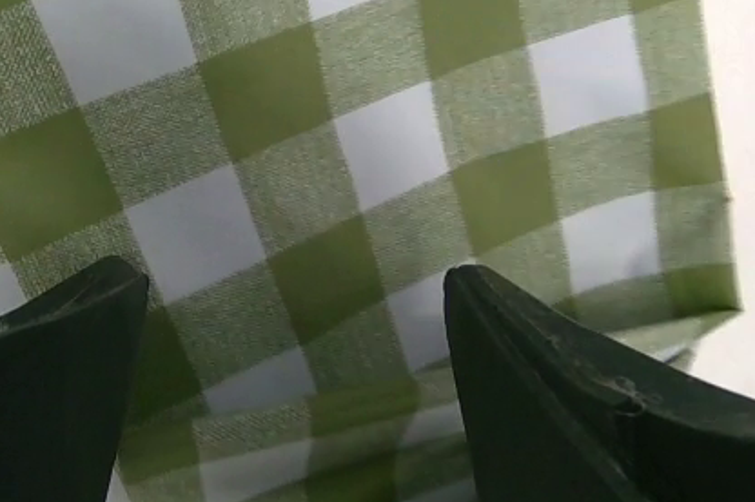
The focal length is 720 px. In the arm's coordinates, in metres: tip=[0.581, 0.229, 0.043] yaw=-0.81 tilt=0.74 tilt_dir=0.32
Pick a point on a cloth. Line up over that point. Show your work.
Cloth: at (305, 51)
Going straight down, the gripper lands at: (275, 265)
Gap right in the picture ≈ 0.006 m
Gap up in the picture ≈ 0.047 m
Picture right, in the arm's axes = (cos(yaw), sin(yaw)) = (cos(-0.81), sin(-0.81)) = (0.689, -0.724)
Picture up, in the arm's axes = (-sin(yaw), cos(yaw)) = (0.724, 0.689)
Move = gap right * picture right + gap up * picture up = 0.006 * (0.689, -0.724) + 0.047 * (0.724, 0.689) = (0.038, 0.028) m
Target = tip + move = (0.581, 0.229) + (0.038, 0.028) = (0.619, 0.257) m
Distance to move = sqrt(0.038^2 + 0.028^2) = 0.047 m
Lined up before the move (within 0.02 m)? 0.047 >= 0.02, so no
